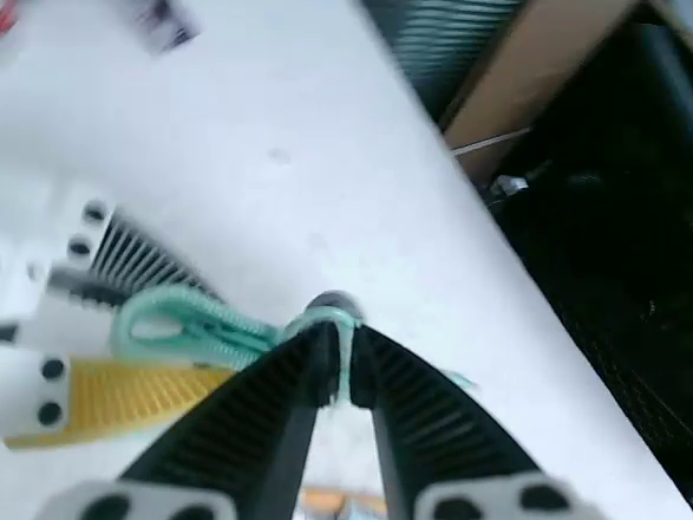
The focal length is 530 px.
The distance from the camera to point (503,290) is 54 centimeters.
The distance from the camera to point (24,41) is 44 centimeters.
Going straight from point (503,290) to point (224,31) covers 39 centimeters.
